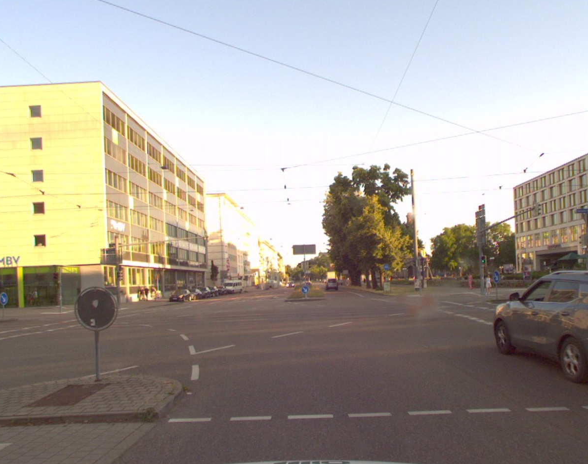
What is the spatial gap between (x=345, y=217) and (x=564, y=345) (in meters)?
60.2

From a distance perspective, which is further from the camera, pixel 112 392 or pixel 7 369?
pixel 7 369

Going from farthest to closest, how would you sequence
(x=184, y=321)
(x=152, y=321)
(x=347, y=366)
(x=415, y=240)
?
(x=415, y=240)
(x=152, y=321)
(x=184, y=321)
(x=347, y=366)

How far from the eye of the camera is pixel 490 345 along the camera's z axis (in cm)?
1031

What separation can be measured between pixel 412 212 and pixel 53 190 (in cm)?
3663

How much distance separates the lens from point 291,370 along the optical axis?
26.5 feet

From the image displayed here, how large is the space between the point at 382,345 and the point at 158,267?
201ft

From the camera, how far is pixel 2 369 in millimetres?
9716

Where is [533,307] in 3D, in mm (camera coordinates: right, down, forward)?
(4150, 1303, 8085)

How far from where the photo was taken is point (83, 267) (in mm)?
49736

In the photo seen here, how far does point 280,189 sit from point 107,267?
37940mm

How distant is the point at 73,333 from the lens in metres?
16.8

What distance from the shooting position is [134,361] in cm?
998

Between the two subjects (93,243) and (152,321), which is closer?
(152,321)

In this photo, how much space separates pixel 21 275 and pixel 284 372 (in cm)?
4480

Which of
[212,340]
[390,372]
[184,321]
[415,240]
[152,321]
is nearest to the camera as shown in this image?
[390,372]

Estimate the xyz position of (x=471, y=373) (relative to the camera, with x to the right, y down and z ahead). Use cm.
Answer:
(287, 225, 746)

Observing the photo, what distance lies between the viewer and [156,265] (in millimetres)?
65277

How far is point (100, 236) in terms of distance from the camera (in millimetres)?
49587

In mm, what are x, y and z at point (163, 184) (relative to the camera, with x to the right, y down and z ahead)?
(-18844, -6572, 71394)

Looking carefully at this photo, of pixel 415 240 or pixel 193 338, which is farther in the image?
pixel 415 240

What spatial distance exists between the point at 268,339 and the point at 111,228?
43.7 metres

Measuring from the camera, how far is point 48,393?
6.70 metres
